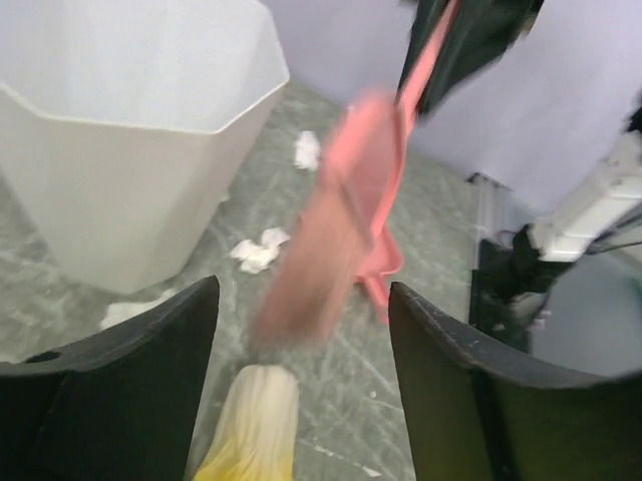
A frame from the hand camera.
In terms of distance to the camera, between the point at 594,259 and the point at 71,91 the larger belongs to the point at 594,259.
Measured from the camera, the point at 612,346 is 74.0 cm away.
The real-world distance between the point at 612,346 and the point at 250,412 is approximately 72.9 cm.
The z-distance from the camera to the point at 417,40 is 18.6 cm.
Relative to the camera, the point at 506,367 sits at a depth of 7.3 cm.
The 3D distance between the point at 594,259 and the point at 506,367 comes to 99.0 cm.
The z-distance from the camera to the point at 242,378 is 39.6 cm.
